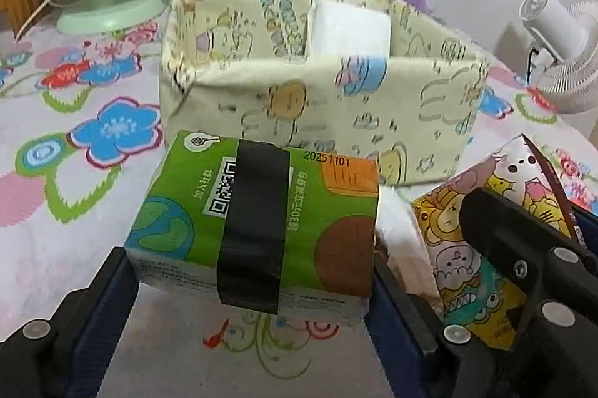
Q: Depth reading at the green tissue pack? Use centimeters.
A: ~11.0 cm.
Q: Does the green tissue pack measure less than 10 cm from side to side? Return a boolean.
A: True
